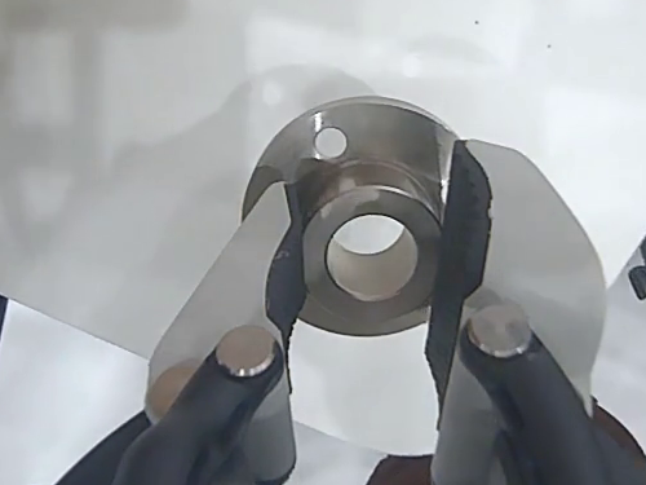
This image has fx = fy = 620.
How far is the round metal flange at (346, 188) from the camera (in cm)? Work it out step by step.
Real size ≈ 5.2 cm
Edges: (327, 330), (359, 97)
Size in the image = √((359 - 327)² + (330 - 97)²) = 235 px
Distance from the camera = focal length × real size / size in the image = 620 × 5.2 / 235 = 13.7 cm
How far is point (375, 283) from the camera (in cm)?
13.5
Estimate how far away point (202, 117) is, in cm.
18.1
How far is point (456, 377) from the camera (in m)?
0.087
